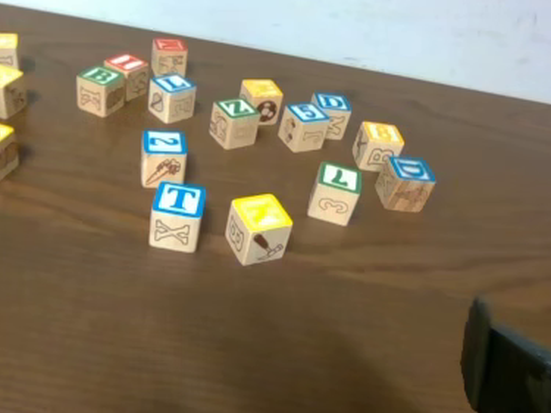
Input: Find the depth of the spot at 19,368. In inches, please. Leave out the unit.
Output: 8.4
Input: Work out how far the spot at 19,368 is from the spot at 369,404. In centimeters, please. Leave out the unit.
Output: 17.1
